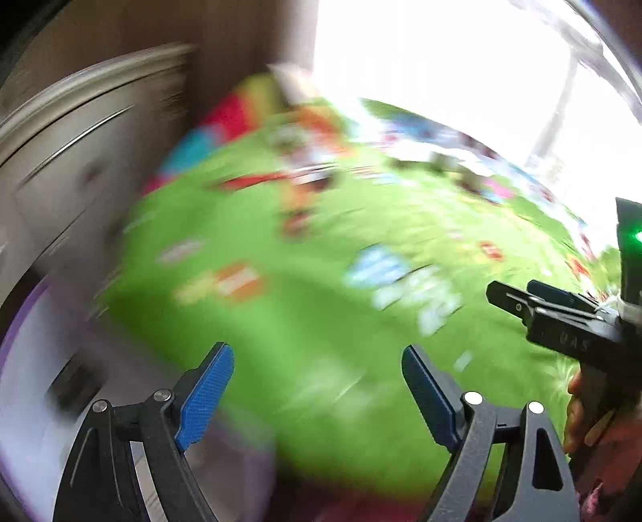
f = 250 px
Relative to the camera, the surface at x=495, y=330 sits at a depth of 0.182 meters.
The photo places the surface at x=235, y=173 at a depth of 0.230 meters.
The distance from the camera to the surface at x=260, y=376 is 0.132 meters.
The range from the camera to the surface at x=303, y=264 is 0.198 meters.
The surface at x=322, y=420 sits 0.126 meters from the camera.
